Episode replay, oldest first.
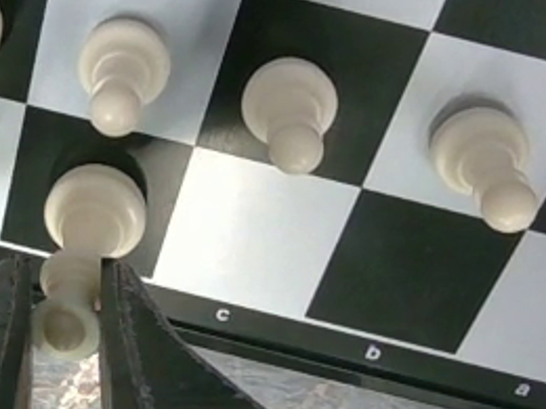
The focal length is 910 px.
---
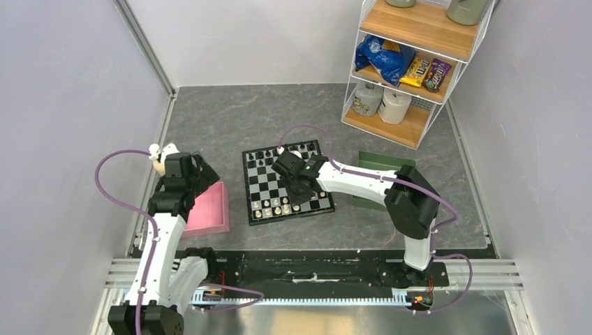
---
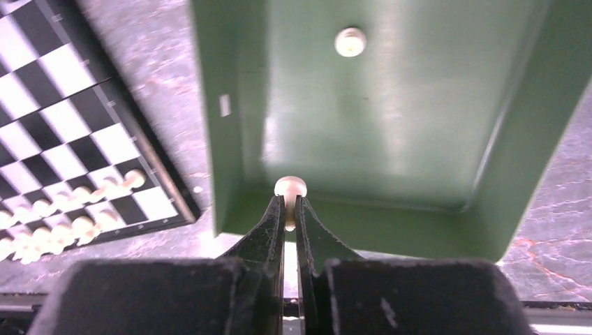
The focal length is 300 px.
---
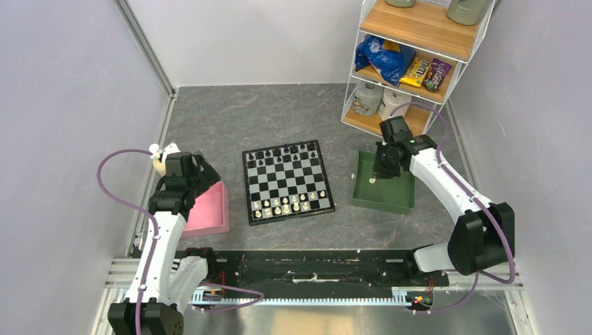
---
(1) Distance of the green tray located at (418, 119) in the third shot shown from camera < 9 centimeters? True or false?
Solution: False.
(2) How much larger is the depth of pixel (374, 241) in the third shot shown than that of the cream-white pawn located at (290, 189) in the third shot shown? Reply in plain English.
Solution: Measured from the camera, pixel (374, 241) in the third shot shown sits behind the cream-white pawn located at (290, 189) in the third shot shown by 6 centimeters.
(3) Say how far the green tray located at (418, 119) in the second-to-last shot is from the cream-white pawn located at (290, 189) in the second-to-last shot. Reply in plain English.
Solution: Between the green tray located at (418, 119) in the second-to-last shot and the cream-white pawn located at (290, 189) in the second-to-last shot, the distance is 12 centimeters.
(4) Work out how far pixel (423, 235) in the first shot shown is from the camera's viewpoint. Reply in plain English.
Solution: Pixel (423, 235) in the first shot shown sits 18 centimeters from the camera.
